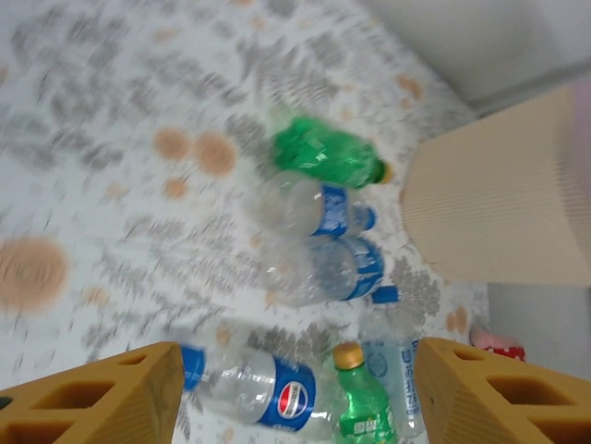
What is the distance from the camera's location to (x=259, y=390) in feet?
0.892

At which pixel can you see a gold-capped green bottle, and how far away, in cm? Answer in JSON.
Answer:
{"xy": [360, 407], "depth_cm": 34.8}

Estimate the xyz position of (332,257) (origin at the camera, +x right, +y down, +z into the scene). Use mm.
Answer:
(38, 33, 336)

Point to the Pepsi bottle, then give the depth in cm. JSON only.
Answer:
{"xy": [268, 393], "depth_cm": 27.3}

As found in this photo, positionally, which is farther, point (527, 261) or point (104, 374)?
point (527, 261)

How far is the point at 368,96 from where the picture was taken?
1.707 feet

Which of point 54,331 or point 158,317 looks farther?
point 158,317

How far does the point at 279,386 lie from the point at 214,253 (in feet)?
0.398

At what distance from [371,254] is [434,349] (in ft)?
0.957

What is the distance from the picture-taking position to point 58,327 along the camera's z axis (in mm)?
236

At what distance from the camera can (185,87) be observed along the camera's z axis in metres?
0.324

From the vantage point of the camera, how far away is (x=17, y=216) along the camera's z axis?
0.754ft

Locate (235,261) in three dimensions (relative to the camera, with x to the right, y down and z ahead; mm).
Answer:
(-52, 36, 333)

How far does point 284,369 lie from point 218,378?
0.172 ft

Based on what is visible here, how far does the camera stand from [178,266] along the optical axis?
0.973 ft

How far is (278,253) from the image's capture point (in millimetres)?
356

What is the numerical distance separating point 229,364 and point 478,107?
0.843 metres

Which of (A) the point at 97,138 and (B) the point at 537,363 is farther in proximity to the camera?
(B) the point at 537,363

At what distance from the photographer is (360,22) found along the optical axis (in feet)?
1.753
